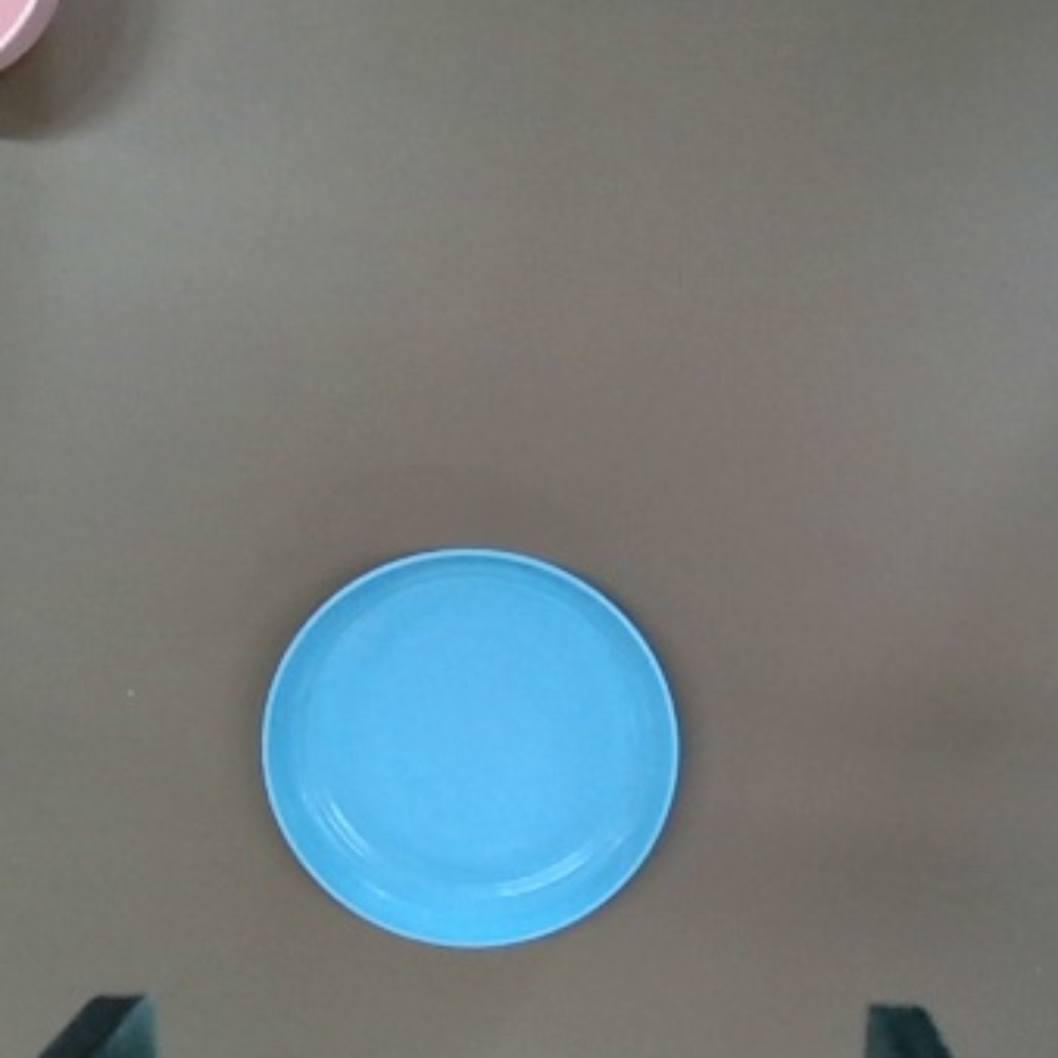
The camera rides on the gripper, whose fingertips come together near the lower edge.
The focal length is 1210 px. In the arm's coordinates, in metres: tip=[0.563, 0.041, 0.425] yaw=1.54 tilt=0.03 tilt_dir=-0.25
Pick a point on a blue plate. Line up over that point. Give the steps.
Blue plate: at (472, 716)
Spot straight below the gripper: (576, 590)
Offset right in the image ≈ -0.052 m
Offset up in the image ≈ -0.064 m
Image right, in the arm's axes = (cos(yaw), sin(yaw)) = (cos(1.54), sin(1.54)) = (0.031, 1.000)
Image up, in the arm's axes = (-sin(yaw), cos(yaw)) = (-1.000, 0.031)
Move = offset right × image right + offset up × image up = -0.052 × (0.031, 1.000) + (-0.064) × (-1.000, 0.031) = (0.062, -0.054) m
Target = tip + move = (0.563, 0.041) + (0.062, -0.054) = (0.625, -0.013) m
Length of the move = √(0.062² + (-0.054)²) = 0.082 m
Lined up to begin with (within 0.02 m)? 0.082 ≥ 0.02, so no
